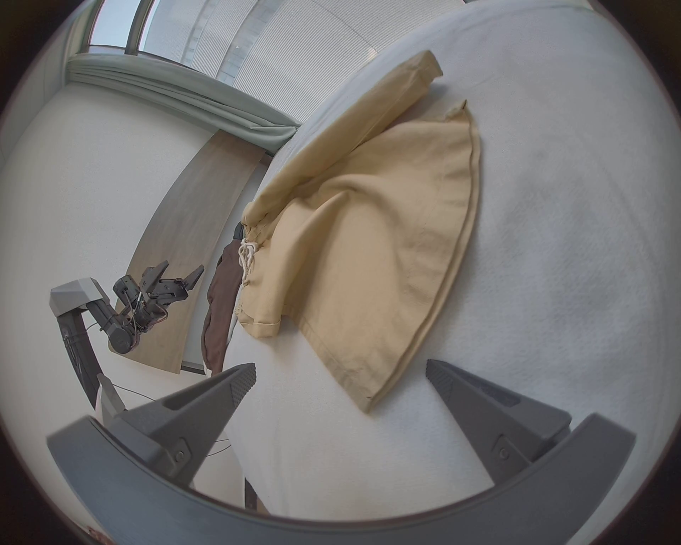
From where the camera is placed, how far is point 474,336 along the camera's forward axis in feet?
0.215

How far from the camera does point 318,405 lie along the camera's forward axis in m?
0.118

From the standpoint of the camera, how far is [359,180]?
0.519 ft

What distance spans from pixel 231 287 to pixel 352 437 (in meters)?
0.429

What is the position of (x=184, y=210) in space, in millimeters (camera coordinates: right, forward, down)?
(-837, 776, -336)

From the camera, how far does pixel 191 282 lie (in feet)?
1.116

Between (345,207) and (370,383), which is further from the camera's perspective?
(345,207)

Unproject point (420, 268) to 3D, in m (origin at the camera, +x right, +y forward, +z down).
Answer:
(0.043, 0.095, -0.002)

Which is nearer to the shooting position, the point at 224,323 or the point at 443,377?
the point at 443,377

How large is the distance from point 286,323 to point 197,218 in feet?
3.310

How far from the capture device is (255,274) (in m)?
0.314

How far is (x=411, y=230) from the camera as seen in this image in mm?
105

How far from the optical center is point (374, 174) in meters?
0.153

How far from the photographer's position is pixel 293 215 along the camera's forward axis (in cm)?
21.4

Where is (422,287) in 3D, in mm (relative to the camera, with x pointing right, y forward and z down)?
(42, 90, 8)

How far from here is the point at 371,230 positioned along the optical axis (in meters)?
0.139

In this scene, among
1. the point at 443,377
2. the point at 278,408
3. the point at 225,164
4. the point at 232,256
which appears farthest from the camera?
the point at 225,164

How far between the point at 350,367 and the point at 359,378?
0.011 m

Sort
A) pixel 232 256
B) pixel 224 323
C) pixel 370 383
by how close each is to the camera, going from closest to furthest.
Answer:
pixel 370 383
pixel 224 323
pixel 232 256

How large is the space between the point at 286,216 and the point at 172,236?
93.6 centimetres

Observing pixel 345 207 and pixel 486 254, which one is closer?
pixel 486 254

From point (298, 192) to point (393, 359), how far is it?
243 mm

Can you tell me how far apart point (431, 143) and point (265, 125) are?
1.304 m
